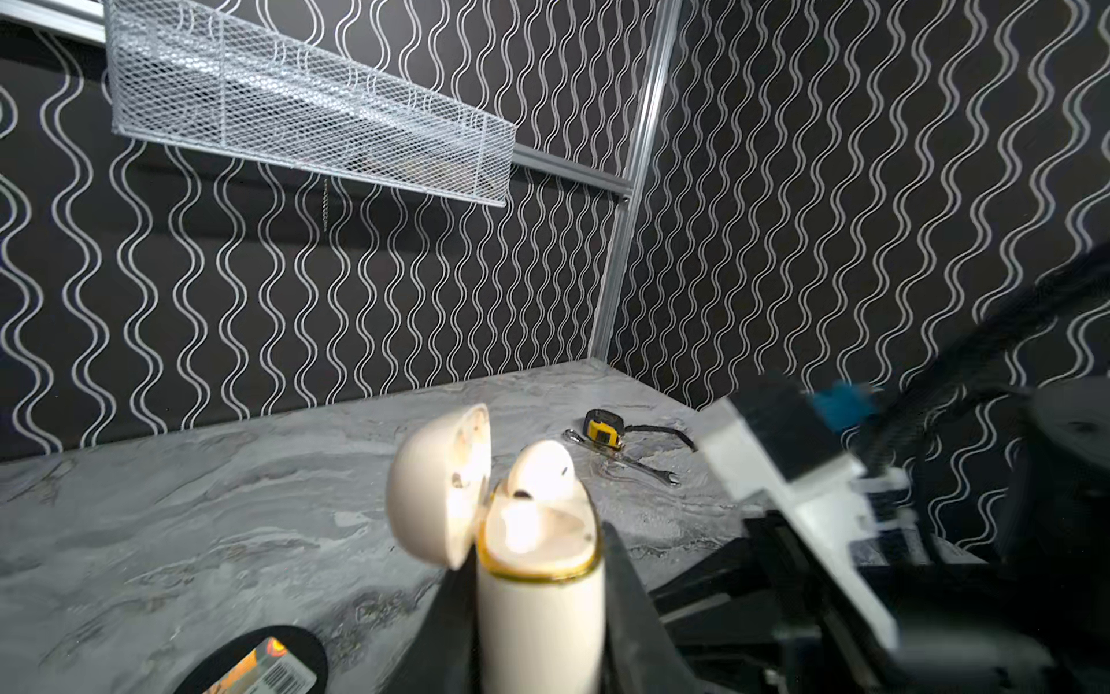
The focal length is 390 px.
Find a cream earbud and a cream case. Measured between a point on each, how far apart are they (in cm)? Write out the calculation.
Cream earbud: at (545, 458), depth ≈ 8.6 cm
Cream case: at (533, 526), depth ≈ 7.0 cm
Offset across the image ≈ 0.7 cm
Depth offset = 8.6 - 7.0 = 1.6 cm
Straight-line distance = √(offset across the image² + depth offset²) = √(0.7² + 1.6²) = 1.7 cm
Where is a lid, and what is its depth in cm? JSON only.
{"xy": [441, 461], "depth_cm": 7.4}
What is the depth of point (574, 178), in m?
0.82
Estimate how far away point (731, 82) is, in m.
0.79
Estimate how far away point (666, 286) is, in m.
0.91
